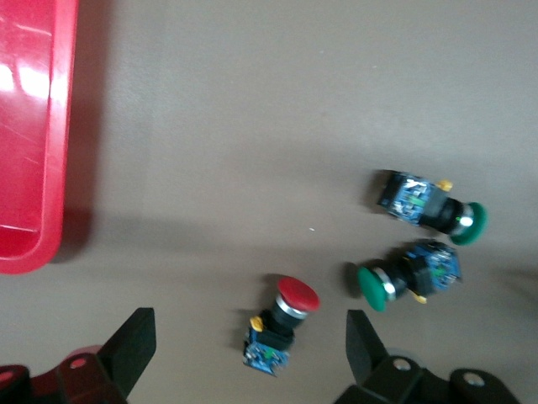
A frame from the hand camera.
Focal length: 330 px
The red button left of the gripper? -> no
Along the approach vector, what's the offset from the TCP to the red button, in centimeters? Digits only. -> 9.7
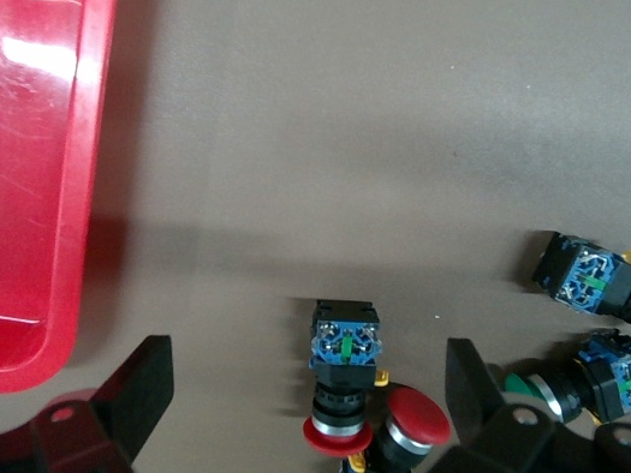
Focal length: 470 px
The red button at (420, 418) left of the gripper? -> no
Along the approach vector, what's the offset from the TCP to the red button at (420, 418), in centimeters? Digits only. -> 8.4
